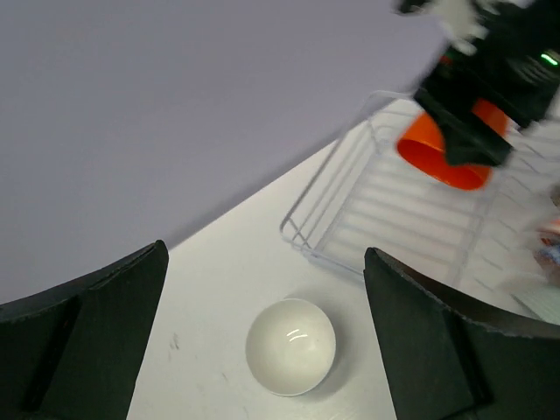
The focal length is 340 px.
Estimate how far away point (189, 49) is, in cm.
45.4
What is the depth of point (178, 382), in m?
0.51
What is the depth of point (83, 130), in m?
0.45
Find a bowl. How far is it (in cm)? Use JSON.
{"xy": [290, 346], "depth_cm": 48.9}
